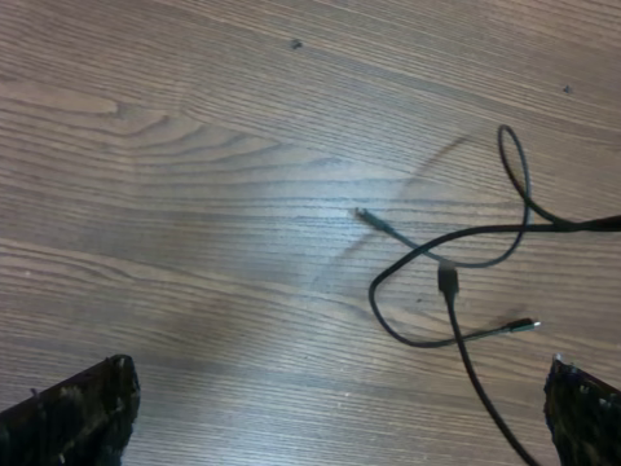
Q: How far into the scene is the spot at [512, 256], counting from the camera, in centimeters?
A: Looks like 39.7 centimeters.
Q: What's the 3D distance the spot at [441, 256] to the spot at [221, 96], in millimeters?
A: Around 243 millimeters.
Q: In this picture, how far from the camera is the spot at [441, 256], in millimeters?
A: The depth is 387 millimeters.
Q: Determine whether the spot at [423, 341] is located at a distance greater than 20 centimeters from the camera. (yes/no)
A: Yes.
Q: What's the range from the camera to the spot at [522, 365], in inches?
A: The spot at [522, 365] sits about 15.6 inches away.
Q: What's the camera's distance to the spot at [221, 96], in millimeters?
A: Roughly 364 millimeters.
